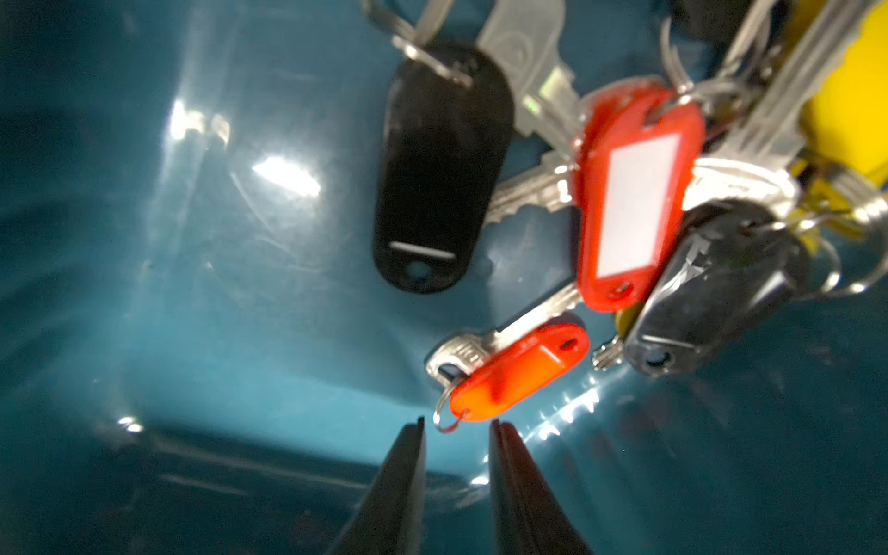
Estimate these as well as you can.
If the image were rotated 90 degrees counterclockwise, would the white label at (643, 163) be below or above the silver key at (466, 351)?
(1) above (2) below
(1) above
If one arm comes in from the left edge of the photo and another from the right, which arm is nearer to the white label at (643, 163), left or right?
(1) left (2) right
(2) right
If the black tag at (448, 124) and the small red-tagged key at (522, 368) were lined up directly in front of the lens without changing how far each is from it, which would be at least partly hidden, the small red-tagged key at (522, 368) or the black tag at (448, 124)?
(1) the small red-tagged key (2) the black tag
(1) the small red-tagged key
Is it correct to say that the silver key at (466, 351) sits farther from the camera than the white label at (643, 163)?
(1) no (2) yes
(2) yes
